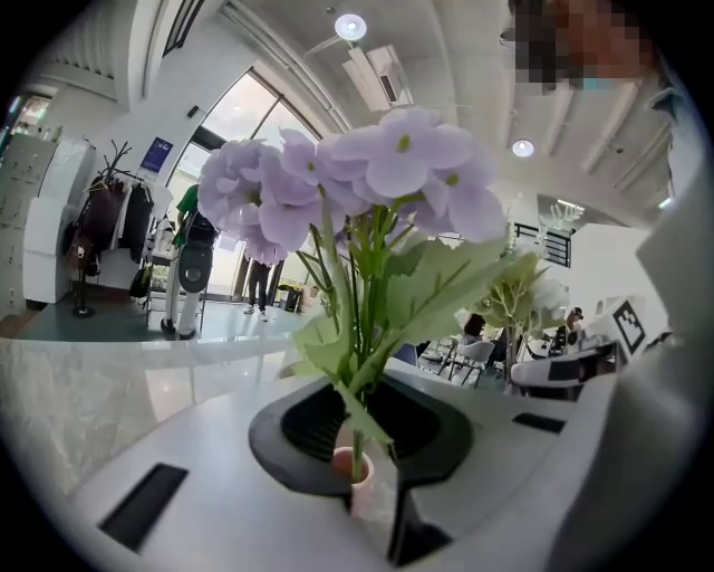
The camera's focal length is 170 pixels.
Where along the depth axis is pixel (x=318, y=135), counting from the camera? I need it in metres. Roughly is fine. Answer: 3.59
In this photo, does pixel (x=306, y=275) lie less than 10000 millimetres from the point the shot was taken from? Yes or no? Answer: yes
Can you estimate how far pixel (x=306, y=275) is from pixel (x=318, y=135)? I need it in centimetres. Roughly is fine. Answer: 390
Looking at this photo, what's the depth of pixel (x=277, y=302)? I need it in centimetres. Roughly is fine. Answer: 392
